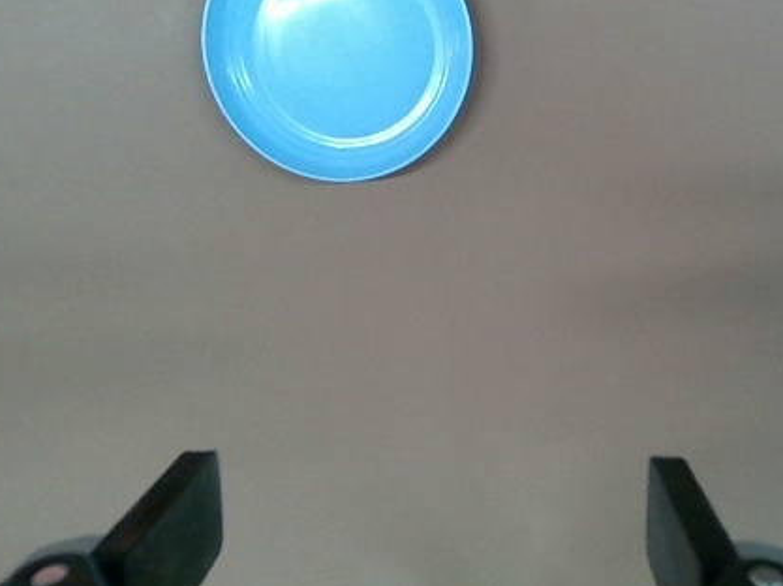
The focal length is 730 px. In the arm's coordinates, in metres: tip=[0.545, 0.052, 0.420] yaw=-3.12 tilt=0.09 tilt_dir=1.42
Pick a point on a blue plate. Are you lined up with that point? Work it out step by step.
Blue plate: at (337, 29)
Where the gripper would land: (478, 176)
Offset right in the image ≈ -0.105 m
Offset up in the image ≈ 0.115 m
Image right, in the arm's axes = (cos(yaw), sin(yaw)) = (cos(-3.12), sin(-3.12)) = (-1.000, -0.022)
Image up, in the arm's axes = (-sin(yaw), cos(yaw)) = (0.022, -1.000)
Move = offset right × image right + offset up × image up = -0.105 × (-1.000, -0.022) + 0.115 × (0.022, -1.000) = (0.108, -0.113) m
New position = tip + move = (0.545, 0.052) + (0.108, -0.113) = (0.653, -0.061) m
Length of the move = √(0.108² + (-0.113)²) = 0.156 m
Lined up (within 0.02 m)? 0.156 ≥ 0.02, so no
